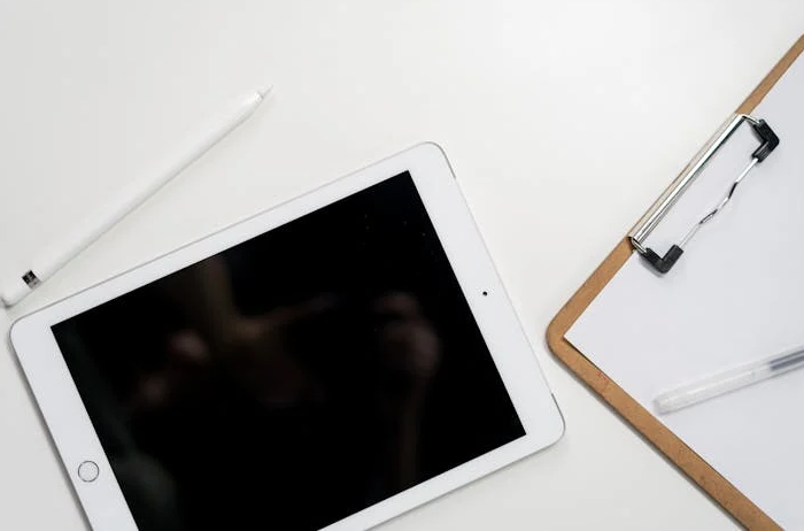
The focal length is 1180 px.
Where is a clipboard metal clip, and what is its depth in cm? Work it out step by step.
Location: (688, 178)
Opposite edges: (641, 254), (762, 120)
Apparent size = √((762 - 641)² + (254 - 120)²) = 181 px
True size ≈ 9.2 cm
Distance = focal length · true size / apparent size = 1180 · 9.2 / 181 = 60.0 cm
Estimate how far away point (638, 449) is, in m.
0.599
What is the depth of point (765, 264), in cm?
60.4
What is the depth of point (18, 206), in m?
0.584
